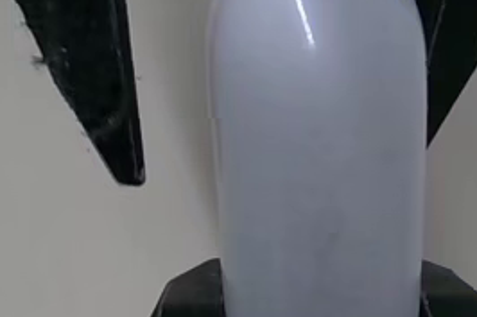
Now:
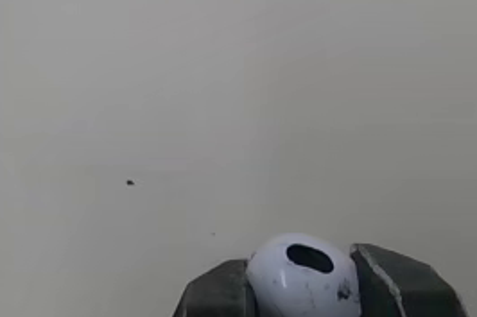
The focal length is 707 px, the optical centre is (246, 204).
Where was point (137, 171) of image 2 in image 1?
out of view
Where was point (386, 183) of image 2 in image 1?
out of view
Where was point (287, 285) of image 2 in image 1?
moved
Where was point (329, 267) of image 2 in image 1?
moved
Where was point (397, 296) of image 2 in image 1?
on the gripper
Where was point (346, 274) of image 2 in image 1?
moved
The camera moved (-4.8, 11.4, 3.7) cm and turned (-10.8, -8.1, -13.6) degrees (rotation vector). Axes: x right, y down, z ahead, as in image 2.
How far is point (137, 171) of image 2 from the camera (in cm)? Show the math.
Match in image 1: out of view, so can't triangulate
Depth ~ 10.3 cm
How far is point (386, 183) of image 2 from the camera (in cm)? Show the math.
Match in image 1: out of view, so can't triangulate
Depth ~ 10.4 cm
